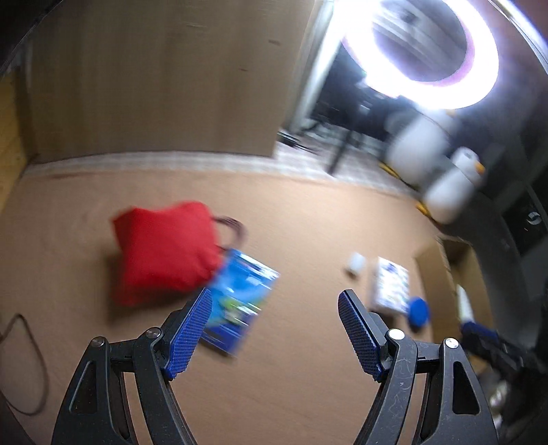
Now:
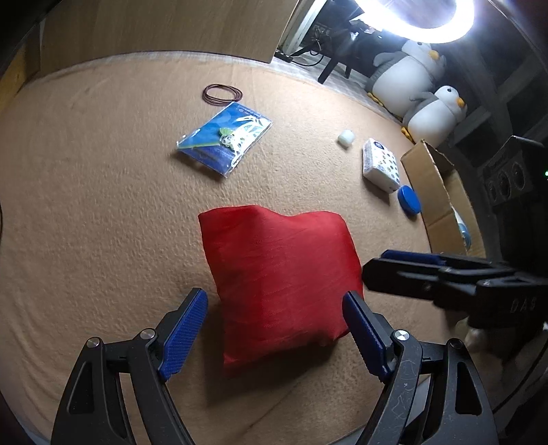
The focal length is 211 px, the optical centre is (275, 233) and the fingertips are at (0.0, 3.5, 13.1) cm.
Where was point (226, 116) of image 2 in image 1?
[229, 278]
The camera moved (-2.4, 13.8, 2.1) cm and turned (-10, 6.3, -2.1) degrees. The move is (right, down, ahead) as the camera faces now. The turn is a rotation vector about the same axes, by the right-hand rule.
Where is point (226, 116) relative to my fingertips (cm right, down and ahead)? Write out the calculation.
Same point in image 1: (229, 278)
Lens distortion: too large to triangulate
Depth ~ 20.9 cm
Right of the camera ~ -5.6 cm
Down from the camera ~ -13.2 cm
From the fingertips = (right, down, depth) - fingertips = (-5.6, -13.2, 20.9) - (0.0, 3.5, 13.1) = (-5.6, -16.7, 7.8) cm
Between the fingers? no
